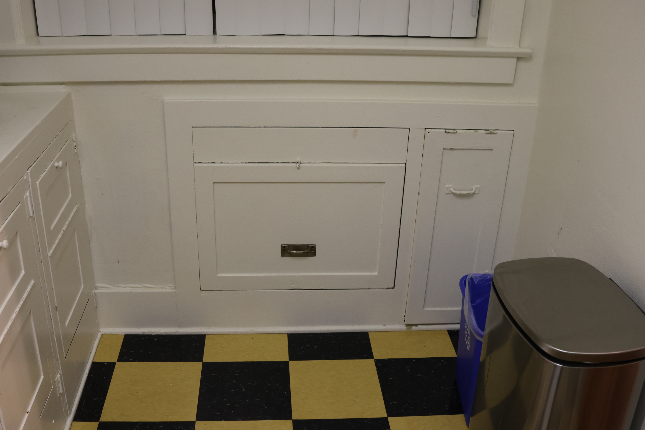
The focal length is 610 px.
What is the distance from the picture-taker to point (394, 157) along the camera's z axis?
7.25ft

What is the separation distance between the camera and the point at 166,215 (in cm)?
226

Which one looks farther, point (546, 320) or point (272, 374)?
point (272, 374)

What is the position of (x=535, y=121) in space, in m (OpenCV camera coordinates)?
(0.76, -0.33, 2.20)

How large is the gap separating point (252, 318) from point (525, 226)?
1112mm

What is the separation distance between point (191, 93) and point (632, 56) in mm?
1342

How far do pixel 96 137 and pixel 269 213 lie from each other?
2.20ft

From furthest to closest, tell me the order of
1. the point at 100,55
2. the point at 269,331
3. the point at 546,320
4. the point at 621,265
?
the point at 269,331 → the point at 100,55 → the point at 621,265 → the point at 546,320

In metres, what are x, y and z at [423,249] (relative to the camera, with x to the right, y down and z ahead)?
(0.39, 0.14, 2.36)

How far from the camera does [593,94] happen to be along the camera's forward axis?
181 centimetres

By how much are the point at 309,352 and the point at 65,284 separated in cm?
92

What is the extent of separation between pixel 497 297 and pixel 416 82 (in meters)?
0.90

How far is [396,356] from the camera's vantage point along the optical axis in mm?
2324

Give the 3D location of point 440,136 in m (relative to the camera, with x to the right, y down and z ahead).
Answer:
(0.42, -0.28, 2.19)

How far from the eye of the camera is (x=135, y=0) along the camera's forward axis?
2.11 metres

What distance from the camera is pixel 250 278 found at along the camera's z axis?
2.35 meters

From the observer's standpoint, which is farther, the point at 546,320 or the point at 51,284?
the point at 51,284

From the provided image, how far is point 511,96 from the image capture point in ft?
7.16

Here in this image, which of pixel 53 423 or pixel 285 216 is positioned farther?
pixel 285 216

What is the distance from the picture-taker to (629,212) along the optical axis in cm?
161

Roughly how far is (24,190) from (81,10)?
83 centimetres

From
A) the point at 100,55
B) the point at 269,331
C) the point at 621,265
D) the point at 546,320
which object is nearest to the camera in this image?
the point at 546,320

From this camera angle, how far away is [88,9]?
6.87 ft
